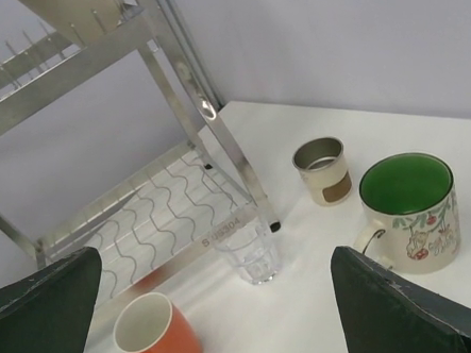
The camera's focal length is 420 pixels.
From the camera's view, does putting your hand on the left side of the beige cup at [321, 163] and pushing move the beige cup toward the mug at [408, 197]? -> yes
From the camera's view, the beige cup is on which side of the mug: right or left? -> left
